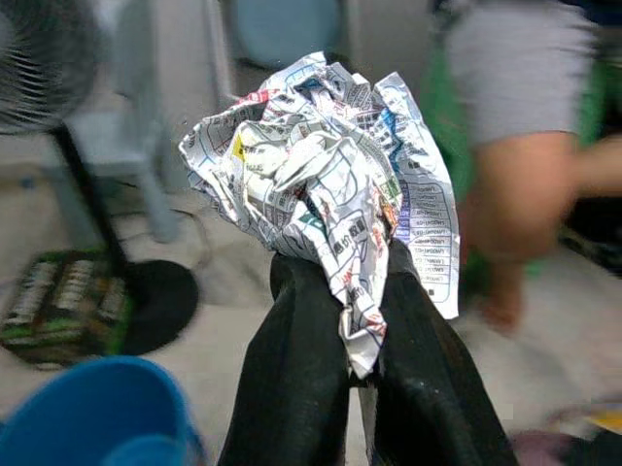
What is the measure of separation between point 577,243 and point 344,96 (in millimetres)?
1213

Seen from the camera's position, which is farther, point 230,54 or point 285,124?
point 230,54

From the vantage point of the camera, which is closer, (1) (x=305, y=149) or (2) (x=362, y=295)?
(2) (x=362, y=295)

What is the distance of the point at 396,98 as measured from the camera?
11.4cm

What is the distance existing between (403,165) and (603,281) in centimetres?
116.0

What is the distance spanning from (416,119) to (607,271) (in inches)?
46.98

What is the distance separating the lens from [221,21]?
108.0cm

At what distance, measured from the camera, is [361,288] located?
6.5 cm

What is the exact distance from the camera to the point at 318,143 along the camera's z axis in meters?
0.087

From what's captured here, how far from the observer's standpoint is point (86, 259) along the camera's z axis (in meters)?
0.891

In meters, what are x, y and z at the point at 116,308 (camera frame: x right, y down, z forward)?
(-0.439, 0.176, 0.892)

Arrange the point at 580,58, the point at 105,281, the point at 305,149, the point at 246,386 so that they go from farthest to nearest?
the point at 105,281 > the point at 580,58 > the point at 305,149 > the point at 246,386

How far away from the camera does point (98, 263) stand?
88.1 cm

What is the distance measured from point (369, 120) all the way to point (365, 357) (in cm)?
7.2

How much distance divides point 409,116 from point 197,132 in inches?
2.37

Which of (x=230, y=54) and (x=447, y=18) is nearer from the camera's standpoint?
(x=447, y=18)

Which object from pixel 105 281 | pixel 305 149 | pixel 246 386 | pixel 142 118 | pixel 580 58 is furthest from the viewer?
pixel 142 118

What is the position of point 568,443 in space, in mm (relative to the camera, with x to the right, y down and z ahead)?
(292, 239, 442)

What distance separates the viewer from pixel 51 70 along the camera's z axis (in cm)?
51.2

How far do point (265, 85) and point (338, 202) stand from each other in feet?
0.150

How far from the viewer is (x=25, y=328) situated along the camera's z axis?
2.619 feet

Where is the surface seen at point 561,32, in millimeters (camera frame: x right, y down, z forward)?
(349, -276, 541)

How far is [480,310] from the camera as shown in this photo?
0.952 metres
